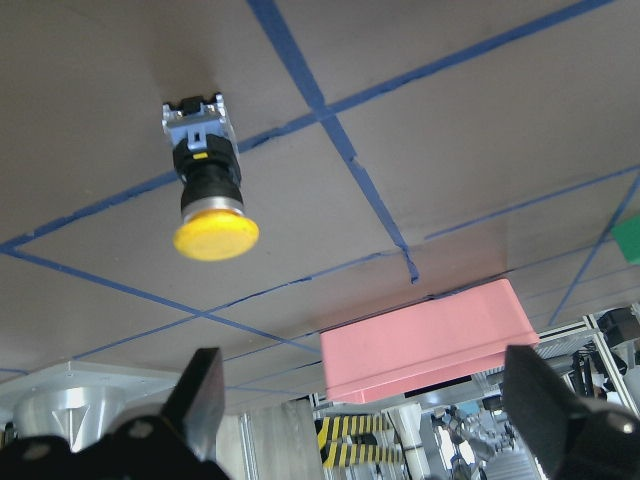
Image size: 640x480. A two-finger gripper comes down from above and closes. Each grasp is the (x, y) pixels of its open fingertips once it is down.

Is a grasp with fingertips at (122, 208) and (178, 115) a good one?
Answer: No

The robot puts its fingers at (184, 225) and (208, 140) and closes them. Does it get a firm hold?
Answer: Yes

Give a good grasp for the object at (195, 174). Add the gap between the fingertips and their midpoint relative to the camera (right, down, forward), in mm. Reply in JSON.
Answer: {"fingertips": [[134, 165], [272, 206]], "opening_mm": 78, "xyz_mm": [-56, -24, 224]}

